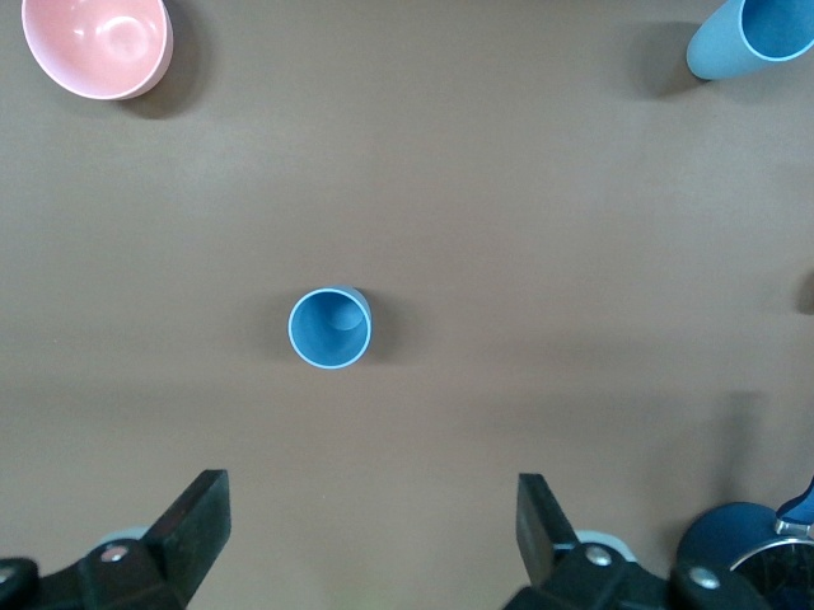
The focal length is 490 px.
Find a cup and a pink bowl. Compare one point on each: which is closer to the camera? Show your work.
Cup: pixel (332, 320), depth ~ 57.0 cm
Pink bowl: pixel (106, 50), depth ~ 50.7 cm
Comparison: 50.7 < 57.0
Closer: pink bowl
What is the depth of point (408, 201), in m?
0.55
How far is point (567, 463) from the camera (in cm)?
60.9
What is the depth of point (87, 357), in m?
0.58
